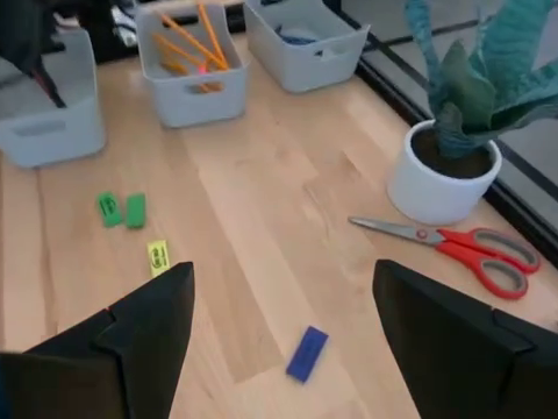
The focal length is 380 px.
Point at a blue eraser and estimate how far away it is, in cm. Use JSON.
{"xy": [303, 361], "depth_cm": 33.0}
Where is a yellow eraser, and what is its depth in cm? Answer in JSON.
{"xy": [158, 246], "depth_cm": 40.6}
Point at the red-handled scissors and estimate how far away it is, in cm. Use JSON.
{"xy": [513, 257], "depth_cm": 38.5}
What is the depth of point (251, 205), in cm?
44.1
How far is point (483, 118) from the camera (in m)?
0.32
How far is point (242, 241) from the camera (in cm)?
41.0
